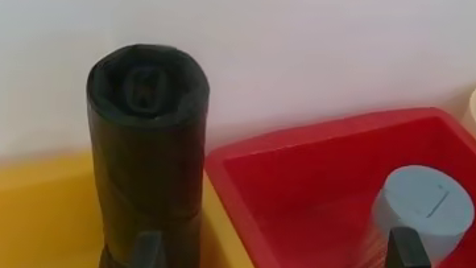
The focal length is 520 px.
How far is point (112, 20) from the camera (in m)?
0.230
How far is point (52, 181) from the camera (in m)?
0.268
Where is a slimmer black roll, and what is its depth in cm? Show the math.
Pixel: (150, 184)
Edge pixels: (99, 199), (202, 199)
Span in pixels = 202 - 99 = 103 px
True span: about 4.1 cm
Depth = focal length * true span / span in pixels = 520 * 4.1 / 103 = 20.7 cm
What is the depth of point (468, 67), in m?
0.380
